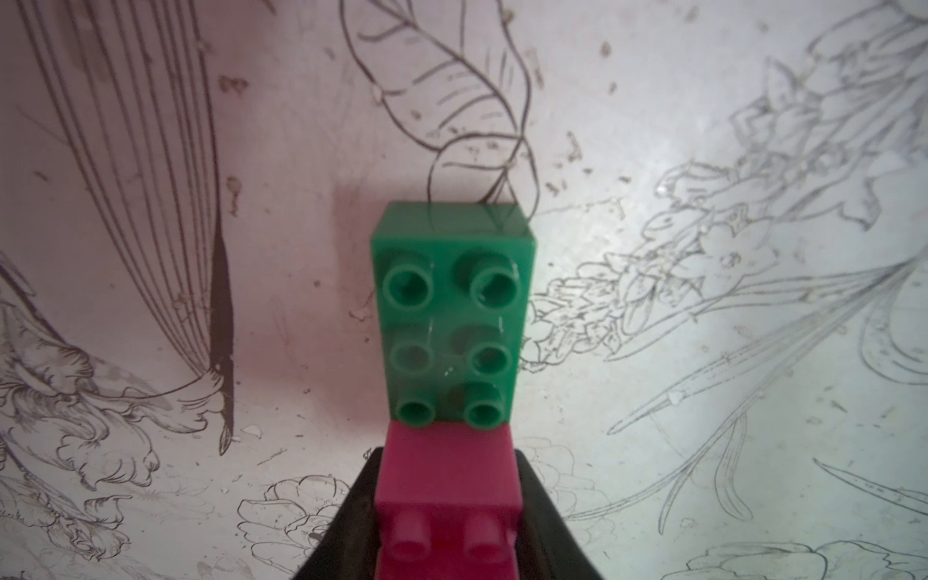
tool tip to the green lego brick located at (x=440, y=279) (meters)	0.06
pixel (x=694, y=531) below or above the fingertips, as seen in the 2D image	below
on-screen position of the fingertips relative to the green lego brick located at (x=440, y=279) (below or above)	below
